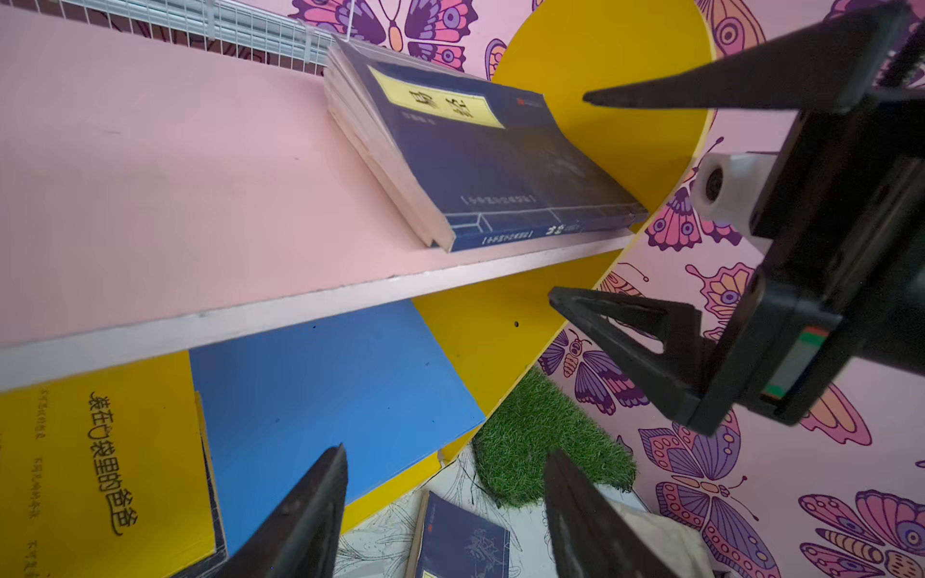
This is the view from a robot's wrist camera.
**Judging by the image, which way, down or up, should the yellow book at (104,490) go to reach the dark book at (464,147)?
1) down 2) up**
2) up

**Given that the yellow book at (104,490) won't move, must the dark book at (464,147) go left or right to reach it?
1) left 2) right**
1) left

